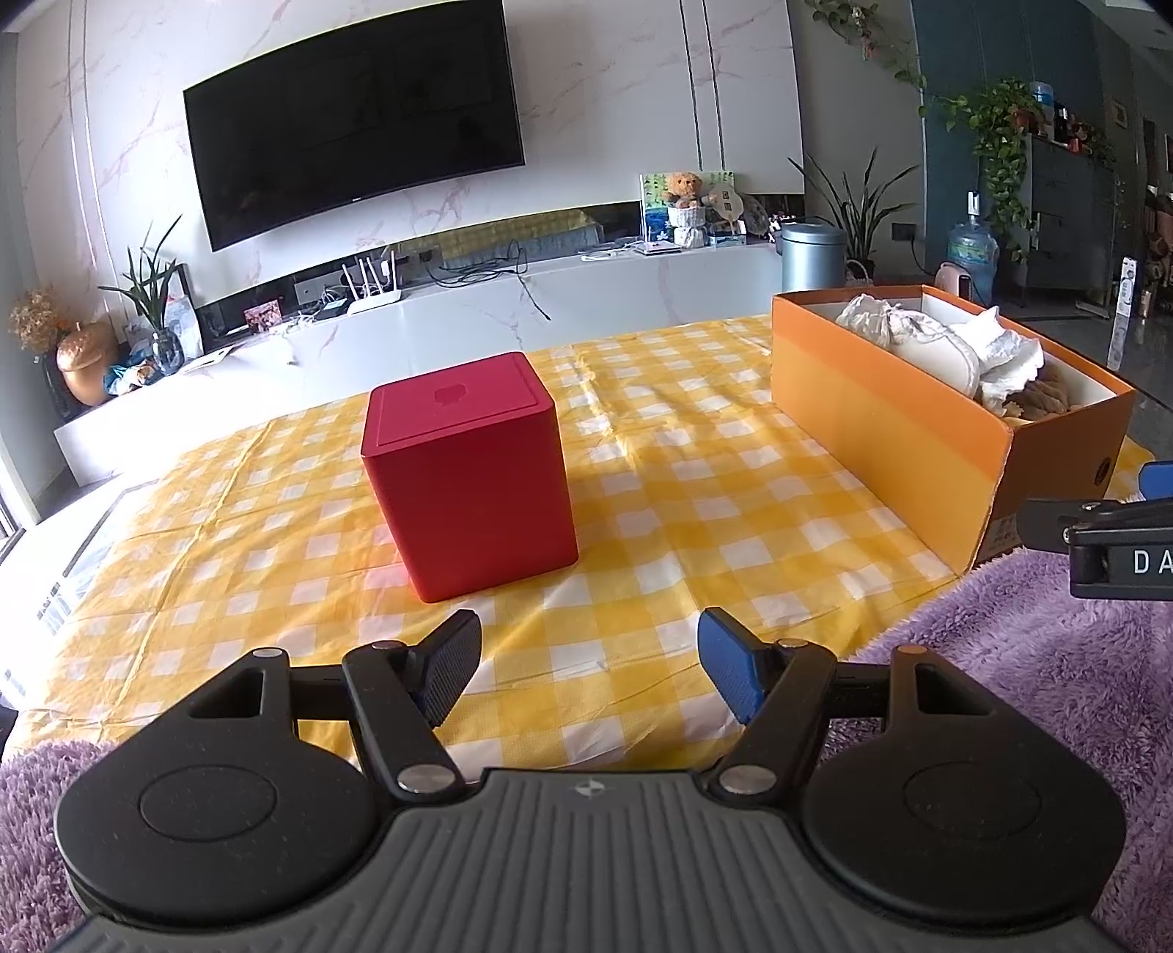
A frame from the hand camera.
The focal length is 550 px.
With the wall TV at (352, 116) as reference, camera depth of the closed red cube box at (470, 476): closer.
to get centred horizontally in the frame, the wall TV at (352, 116) needs to go right.
Vertical direction in the photo, the wall TV at (352, 116) to the closed red cube box at (470, 476): down.
